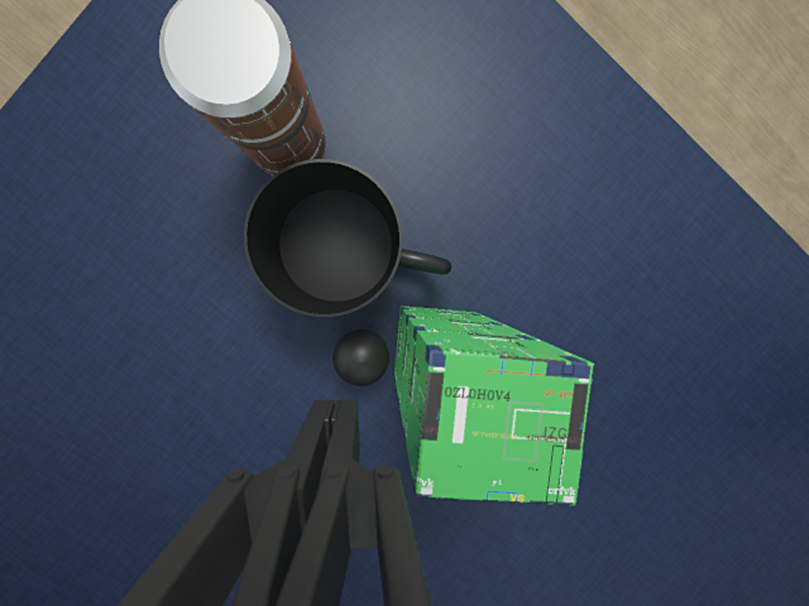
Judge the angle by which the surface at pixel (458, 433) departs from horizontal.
0°
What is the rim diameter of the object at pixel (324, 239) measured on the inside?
0.08 m
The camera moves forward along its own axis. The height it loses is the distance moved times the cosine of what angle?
6°
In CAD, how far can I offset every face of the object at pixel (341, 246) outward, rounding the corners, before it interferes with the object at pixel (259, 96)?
0.01 m
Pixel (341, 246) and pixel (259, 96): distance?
0.14 m
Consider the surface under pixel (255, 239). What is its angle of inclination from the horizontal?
89°
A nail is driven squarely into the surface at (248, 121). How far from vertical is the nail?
89°
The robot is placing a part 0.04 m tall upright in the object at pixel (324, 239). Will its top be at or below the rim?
Yes
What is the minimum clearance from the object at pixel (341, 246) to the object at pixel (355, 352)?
0.02 m
